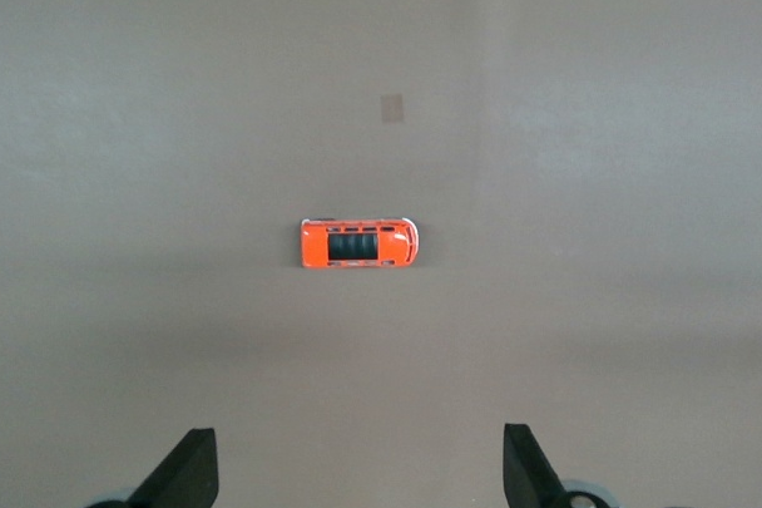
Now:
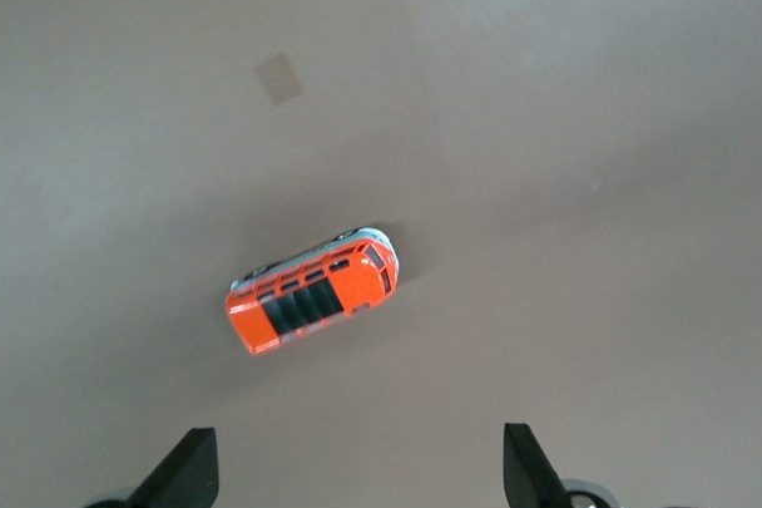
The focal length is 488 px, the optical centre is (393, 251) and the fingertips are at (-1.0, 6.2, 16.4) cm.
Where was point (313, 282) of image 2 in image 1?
[367, 233]
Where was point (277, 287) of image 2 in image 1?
[342, 228]
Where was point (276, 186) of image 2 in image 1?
[361, 170]
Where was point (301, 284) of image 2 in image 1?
[359, 231]
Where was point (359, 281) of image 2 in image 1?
[394, 244]
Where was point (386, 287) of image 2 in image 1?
[408, 257]
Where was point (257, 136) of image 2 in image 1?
[363, 135]
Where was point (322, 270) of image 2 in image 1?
[375, 228]
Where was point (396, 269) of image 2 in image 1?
[416, 252]
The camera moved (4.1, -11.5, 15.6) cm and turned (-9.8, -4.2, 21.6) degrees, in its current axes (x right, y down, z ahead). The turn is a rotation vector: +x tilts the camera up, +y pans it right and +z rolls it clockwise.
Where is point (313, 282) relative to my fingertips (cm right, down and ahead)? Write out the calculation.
Match in image 1: (367, 233)
Lens distortion: small
With the camera's turn undone = (367, 233) rotated by (9.8, 4.2, -21.6) degrees = (381, 155)
Disparity in y = 155 - 282 = -127 px
Pixels from centre = 155 - 251 = -96 px
Depth = (focal length * move down - pixels from centre * move ahead) / disparity = (488 * (-11.5) - (-96) * 15.6) / (-127) = (-5612 - (-1497.6)) / (-127) = -4114.4 / (-127) = 32.4 cm
Right of the camera = (x - centre x) * depth / focal length = (313 - 393) * 32.4 / 488 = -5.3 cm
Down from the camera = (y - centre y) * depth / focal length = (282 - 251) * 32.4 / 488 = 2.1 cm
From the fingertips = (right, down, depth) - fingertips = (-5.3, 2.1, 32.4) - (-1.0, 6.2, 16.4) = (-4.3, -4.1, 16.0) cm
Would closing now pinch that exact spot? no
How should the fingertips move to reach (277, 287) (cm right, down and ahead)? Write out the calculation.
Match in image 1: (342, 228)
Lens distortion: small
With the camera's turn undone = (342, 228) rotated by (9.8, 4.2, -21.6) degrees = (356, 159)
Disparity in y = 159 - 287 = -128 px
Pixels from centre = 159 - 251 = -92 px
Depth = (focal length * move down - pixels from centre * move ahead) / disparity = (488 * (-11.5) - (-92) * 15.6) / (-128) = (-5612 - (-1435.2)) / (-128) = -4176.8 / (-128) = 32.6 cm
Right of the camera = (x - centre x) * depth / focal length = (277 - 393) * 32.6 / 488 = -7.7 cm
Down from the camera = (y - centre y) * depth / focal length = (287 - 251) * 32.6 / 488 = 2.4 cm
From the fingertips = (right, down, depth) - fingertips = (-7.7, 2.4, 32.6) - (-1.0, 6.2, 16.4) = (-6.7, -3.8, 16.2) cm
Would closing now pinch that exact spot? no
